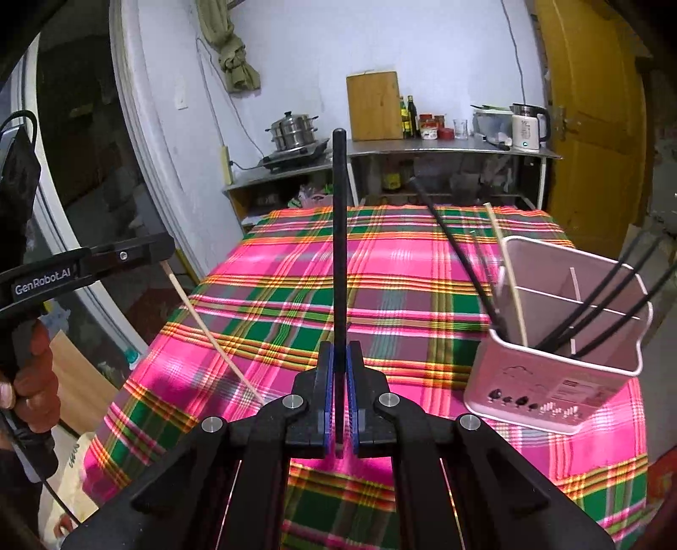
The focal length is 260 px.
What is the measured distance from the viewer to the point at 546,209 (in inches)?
42.88

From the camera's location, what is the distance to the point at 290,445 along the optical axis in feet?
0.208

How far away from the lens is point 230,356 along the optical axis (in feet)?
1.079

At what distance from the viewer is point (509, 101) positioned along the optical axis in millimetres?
1009

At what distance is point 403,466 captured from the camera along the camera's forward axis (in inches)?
2.10

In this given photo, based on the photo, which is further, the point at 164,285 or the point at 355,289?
the point at 164,285

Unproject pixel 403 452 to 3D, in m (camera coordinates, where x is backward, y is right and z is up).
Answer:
(-0.058, 0.018, -0.045)

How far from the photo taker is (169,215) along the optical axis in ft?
3.766

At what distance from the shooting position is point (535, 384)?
0.479ft

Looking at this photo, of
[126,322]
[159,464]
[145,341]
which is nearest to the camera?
[159,464]

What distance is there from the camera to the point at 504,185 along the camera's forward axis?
49.00 inches

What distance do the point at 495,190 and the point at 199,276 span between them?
6.032 feet

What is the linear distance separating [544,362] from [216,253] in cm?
155.7

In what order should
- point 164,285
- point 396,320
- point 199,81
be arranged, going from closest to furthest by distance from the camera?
point 396,320
point 199,81
point 164,285

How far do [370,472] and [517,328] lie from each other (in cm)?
17.6

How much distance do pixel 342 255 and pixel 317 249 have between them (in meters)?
0.413

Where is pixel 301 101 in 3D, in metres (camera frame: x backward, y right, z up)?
(-1.357, -0.219, 1.162)

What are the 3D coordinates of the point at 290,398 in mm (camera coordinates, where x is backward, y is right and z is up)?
(-79, -15, -38)

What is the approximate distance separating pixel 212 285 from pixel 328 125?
1.402 metres

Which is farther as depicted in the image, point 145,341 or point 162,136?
point 145,341

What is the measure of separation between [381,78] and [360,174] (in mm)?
629

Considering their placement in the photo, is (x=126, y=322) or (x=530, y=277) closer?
(x=530, y=277)

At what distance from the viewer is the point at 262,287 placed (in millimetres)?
440
